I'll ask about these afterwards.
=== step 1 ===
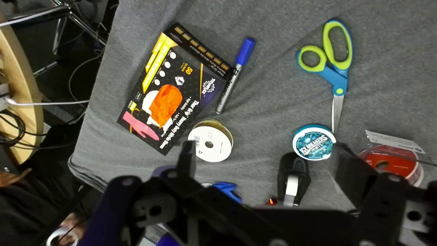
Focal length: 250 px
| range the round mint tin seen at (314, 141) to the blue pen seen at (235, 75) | 20.2cm |
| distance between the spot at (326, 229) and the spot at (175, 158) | 57.0cm |
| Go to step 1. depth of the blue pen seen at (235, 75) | 45.9cm |
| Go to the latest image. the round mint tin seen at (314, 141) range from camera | 49.1cm |
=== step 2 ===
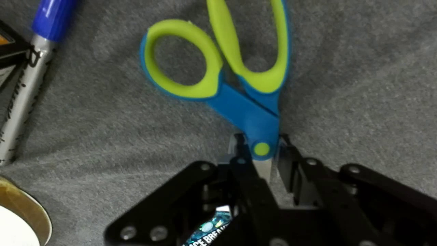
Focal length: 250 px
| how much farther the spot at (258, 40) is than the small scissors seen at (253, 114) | 2.5cm |
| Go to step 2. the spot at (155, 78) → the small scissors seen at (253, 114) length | 6.0cm |
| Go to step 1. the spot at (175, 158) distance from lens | 63.4cm |
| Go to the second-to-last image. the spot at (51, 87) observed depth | 156.0cm |
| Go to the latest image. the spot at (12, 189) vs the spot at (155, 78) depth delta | 8.2cm |
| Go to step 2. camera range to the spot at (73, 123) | 19.8cm |
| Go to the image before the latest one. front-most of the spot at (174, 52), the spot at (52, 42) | The spot at (174, 52) |
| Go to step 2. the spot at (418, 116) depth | 20.6cm |
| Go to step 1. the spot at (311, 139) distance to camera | 49.1cm |
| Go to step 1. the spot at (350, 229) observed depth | 7.7cm |
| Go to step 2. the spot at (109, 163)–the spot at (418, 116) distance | 26.1cm |
